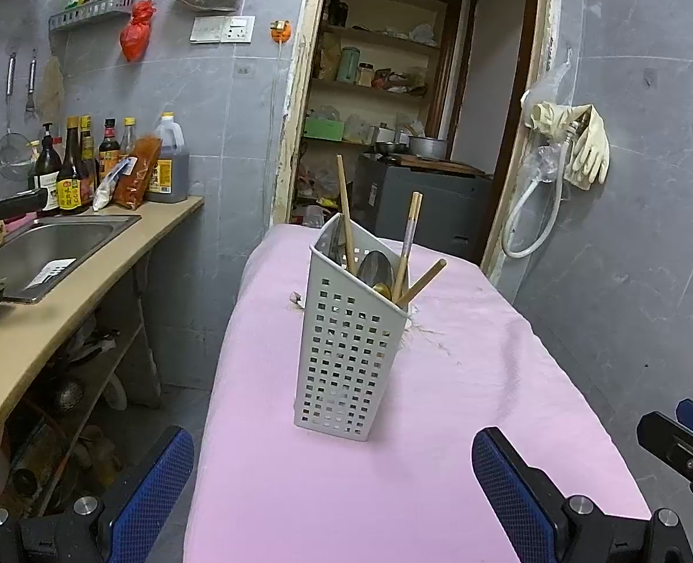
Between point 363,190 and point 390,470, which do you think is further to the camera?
point 363,190

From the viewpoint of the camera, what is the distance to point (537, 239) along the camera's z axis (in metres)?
1.010

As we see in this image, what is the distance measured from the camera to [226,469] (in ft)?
0.793

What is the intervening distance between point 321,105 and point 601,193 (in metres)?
1.776

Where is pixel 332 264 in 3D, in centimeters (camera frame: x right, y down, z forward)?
(-0.9, -1.1, 23.2)

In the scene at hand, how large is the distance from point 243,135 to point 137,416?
1.005m

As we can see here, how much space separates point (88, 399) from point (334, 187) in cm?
182.6

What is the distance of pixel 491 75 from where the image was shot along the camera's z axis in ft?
4.875

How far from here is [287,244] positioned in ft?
2.153

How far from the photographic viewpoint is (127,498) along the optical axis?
6.1 centimetres

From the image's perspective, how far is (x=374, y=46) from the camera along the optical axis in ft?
6.381

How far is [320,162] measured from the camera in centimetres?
222.4

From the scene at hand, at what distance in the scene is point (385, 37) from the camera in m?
1.859

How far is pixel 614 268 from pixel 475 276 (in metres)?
0.408

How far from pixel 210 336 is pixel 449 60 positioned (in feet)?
6.722

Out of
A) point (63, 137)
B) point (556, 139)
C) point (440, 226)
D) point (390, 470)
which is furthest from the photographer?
point (440, 226)

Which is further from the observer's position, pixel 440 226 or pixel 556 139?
pixel 440 226

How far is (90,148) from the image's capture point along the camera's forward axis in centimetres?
76.5

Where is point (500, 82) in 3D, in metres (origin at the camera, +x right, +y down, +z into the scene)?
(0.727, -0.975, 1.399)

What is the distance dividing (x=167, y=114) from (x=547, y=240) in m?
1.179

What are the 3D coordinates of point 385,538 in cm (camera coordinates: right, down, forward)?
(3.1, 18.4, 20.9)

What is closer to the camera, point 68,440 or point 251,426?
point 251,426

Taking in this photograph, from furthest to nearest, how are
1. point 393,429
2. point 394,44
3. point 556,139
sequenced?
point 394,44
point 556,139
point 393,429
